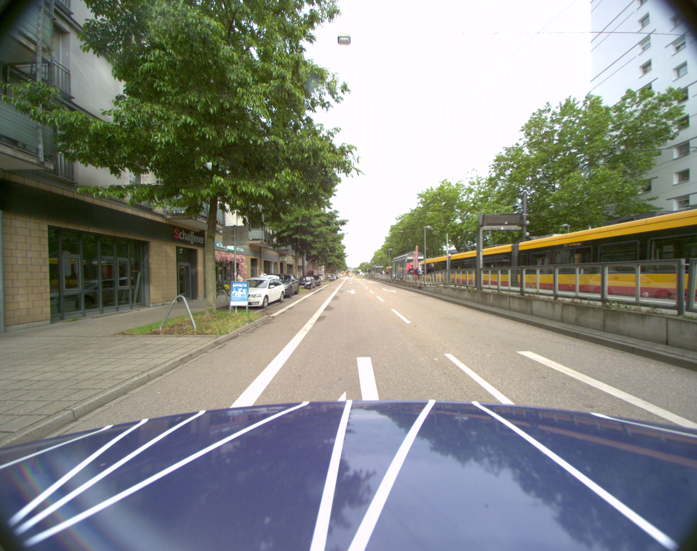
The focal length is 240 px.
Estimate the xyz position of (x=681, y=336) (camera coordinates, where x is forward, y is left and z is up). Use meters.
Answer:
(3.88, -5.25, -0.93)

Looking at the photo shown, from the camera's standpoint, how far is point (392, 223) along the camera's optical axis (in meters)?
61.1

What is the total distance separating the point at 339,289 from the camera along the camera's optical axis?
2538 centimetres

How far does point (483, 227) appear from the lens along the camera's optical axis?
33.4 ft

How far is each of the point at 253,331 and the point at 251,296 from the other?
389cm

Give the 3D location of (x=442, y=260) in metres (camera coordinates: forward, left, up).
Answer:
(29.82, -11.31, 2.11)

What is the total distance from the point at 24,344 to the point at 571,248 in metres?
20.1

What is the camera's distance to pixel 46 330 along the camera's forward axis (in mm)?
7143

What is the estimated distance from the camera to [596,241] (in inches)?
438

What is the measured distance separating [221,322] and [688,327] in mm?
10267

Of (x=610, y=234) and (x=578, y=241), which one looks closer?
(x=610, y=234)

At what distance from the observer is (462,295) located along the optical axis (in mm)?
11562

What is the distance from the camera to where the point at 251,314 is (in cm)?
1081

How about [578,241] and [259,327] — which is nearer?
[259,327]

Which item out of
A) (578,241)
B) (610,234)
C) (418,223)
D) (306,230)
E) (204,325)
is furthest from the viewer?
(418,223)

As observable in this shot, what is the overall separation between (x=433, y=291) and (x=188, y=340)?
1332 centimetres

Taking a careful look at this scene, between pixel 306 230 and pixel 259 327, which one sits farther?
pixel 306 230

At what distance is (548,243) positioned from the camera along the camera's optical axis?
45.2 feet

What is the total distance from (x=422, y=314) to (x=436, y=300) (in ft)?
14.2

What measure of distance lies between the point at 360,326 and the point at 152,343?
18.2 feet

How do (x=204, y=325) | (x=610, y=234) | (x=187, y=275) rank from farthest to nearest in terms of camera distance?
(x=187, y=275) → (x=610, y=234) → (x=204, y=325)

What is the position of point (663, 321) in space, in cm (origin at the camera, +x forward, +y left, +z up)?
(439, -563, -77)

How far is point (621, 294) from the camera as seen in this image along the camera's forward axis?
397 inches
